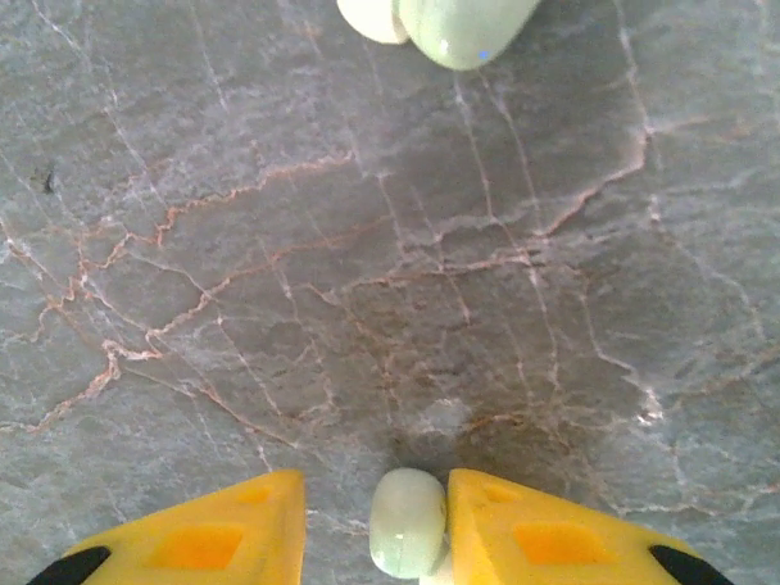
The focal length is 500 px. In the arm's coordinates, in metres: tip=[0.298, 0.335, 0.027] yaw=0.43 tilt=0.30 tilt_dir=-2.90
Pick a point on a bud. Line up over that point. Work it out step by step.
Bud: pixel (408, 520)
Where the gripper would land: (376, 492)
Error right in the image ~ 0.007 m
Error up in the image ~ -0.001 m
Image right, in the arm's axes = (cos(yaw), sin(yaw)) = (cos(0.43), sin(0.43)) = (0.909, 0.417)
Image up, in the arm's axes = (-sin(yaw), cos(yaw)) = (-0.417, 0.909)
Move = error right * image right + error up * image up = 0.007 * (0.909, 0.417) + (-0.001) * (-0.417, 0.909) = (0.007, 0.002) m
New position = tip + move = (0.298, 0.335) + (0.007, 0.002) = (0.305, 0.337) m
Length of the move = sqrt(0.007**2 + 0.002**2) = 0.007 m
Already lined up (within 0.02 m)? 0.007 < 0.02, so yes
